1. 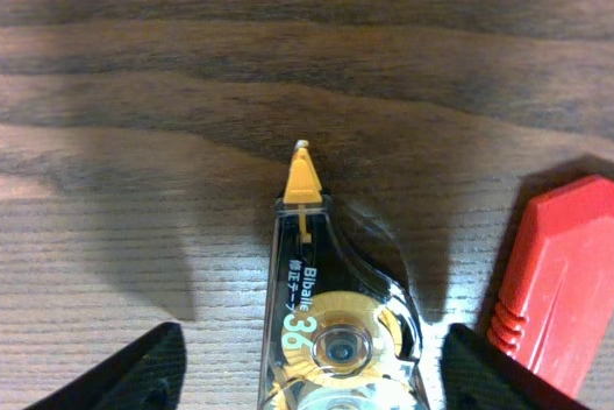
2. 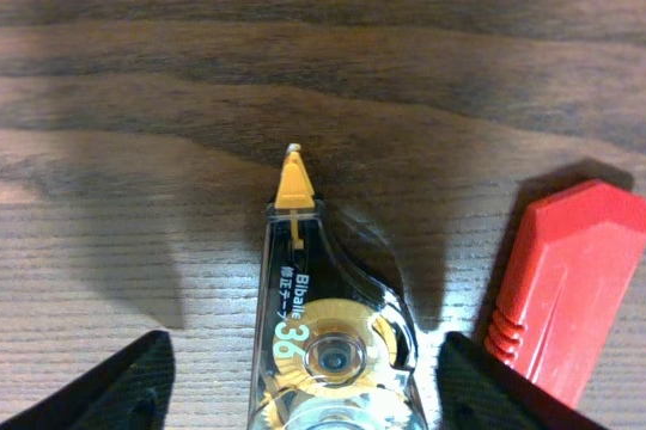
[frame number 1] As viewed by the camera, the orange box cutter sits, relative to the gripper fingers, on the right.
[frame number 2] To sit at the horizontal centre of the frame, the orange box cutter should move left.
